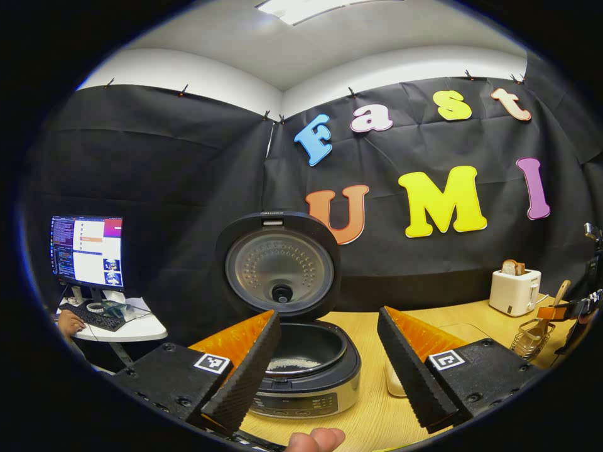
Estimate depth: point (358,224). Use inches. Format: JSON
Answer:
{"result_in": 31.8}
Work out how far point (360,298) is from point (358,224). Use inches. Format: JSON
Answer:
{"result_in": 14.1}
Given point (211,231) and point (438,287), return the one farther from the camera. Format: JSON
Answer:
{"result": "point (211,231)"}
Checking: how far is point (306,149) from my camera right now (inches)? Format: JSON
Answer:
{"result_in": 39.6}
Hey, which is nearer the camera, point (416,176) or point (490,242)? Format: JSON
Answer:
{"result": "point (490,242)"}
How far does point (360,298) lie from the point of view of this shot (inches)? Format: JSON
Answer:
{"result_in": 29.9}
